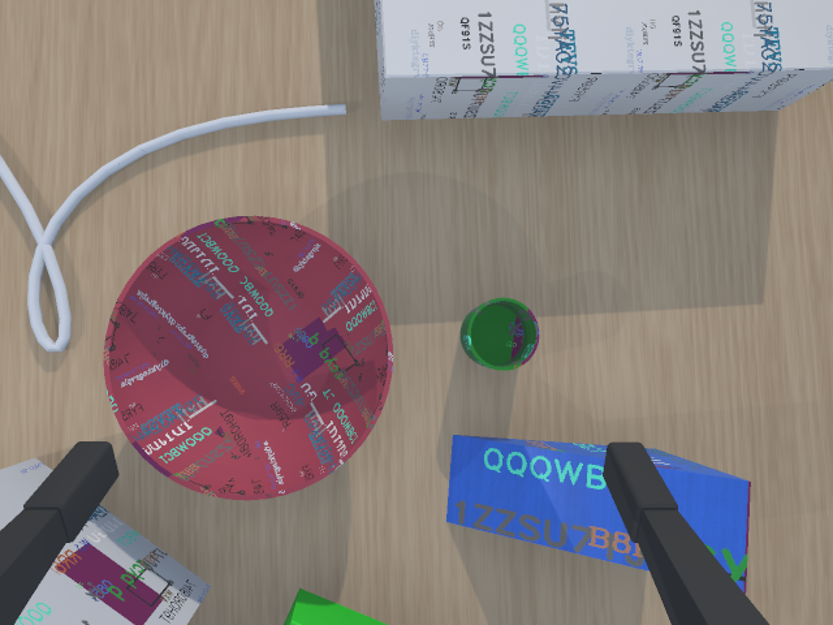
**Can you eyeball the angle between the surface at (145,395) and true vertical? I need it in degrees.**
33

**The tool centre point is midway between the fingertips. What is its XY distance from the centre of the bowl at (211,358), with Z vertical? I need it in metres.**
0.05

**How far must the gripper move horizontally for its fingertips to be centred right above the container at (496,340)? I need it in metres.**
0.07

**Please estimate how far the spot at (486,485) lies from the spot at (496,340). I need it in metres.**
0.07

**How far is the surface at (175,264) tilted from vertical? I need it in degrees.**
29

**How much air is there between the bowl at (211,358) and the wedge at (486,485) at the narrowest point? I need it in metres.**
0.05

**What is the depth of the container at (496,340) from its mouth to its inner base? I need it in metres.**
0.02

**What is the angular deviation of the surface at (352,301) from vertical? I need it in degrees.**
35

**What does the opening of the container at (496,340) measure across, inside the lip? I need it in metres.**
0.03

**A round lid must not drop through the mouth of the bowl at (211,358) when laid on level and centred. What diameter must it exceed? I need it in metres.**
0.11

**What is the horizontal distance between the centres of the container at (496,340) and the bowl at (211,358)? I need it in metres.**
0.11

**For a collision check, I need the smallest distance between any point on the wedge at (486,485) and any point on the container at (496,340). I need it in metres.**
0.03

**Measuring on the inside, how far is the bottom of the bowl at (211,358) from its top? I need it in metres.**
0.04

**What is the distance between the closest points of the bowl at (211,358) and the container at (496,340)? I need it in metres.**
0.04

